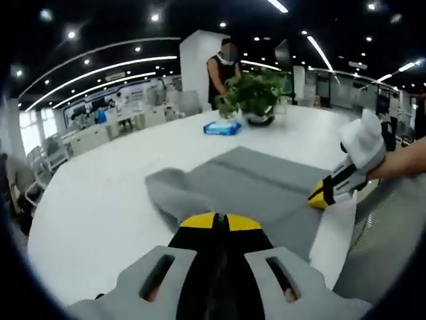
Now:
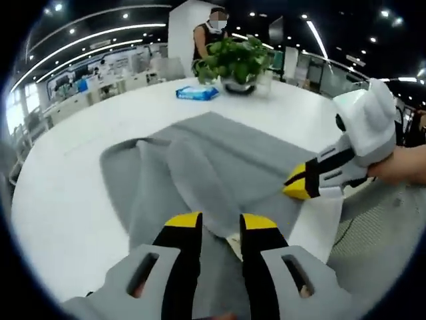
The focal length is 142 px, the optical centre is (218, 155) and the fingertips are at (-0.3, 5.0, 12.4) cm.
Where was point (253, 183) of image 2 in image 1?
[284, 201]
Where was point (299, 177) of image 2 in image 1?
[319, 192]
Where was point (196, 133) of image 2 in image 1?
[232, 167]
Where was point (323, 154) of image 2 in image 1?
[335, 171]
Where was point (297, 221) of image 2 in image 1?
[320, 226]
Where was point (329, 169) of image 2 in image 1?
[339, 181]
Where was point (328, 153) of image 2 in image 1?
[339, 169]
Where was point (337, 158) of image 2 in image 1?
[345, 172]
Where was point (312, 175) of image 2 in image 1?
[328, 188]
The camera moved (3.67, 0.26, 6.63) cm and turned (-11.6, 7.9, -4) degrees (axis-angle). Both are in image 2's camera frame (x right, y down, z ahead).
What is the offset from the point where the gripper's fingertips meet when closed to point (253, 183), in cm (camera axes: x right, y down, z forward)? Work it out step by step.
Same point in image 1: (284, 201)
Lens distortion: too large to triangulate
Depth by eye ≈ 21.8 cm
Right of the camera = (x - centre x) × depth / focal length = (253 - 218) × 21.8 / 142 = 5.4 cm
Down from the camera = (y - centre y) × depth / focal length = (183 - 155) × 21.8 / 142 = 4.3 cm
Offset = (right, down, depth) - fingertips = (5.4, 4.3, 21.8) - (-0.3, 5.0, 12.4) = (5.7, -0.7, 9.4) cm
If I closed now, would that point be between the fingertips? no
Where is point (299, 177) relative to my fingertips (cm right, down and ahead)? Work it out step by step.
Same point in image 1: (319, 192)
Lens distortion: too large to triangulate
Depth by eye ≈ 18.3 cm
Right of the camera ≈ 12.0 cm
Down from the camera ≈ 3.2 cm
Offset = (right, down, depth) - fingertips = (12.0, 3.2, 18.3) - (-0.3, 5.0, 12.4) = (12.3, -1.8, 5.9) cm
If I closed now, would that point be between the fingertips? no
